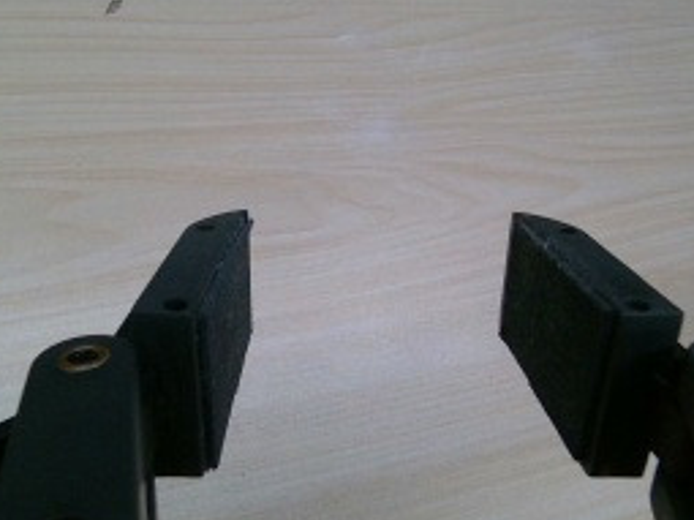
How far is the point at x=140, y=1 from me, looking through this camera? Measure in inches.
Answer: 11.5 inches
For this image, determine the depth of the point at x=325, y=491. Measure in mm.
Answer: 168 millimeters
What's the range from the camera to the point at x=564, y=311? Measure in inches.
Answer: 3.5 inches
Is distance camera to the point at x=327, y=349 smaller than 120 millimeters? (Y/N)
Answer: N
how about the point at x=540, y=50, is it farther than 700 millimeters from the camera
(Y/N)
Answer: N
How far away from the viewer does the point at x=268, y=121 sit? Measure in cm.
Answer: 25.7 centimeters
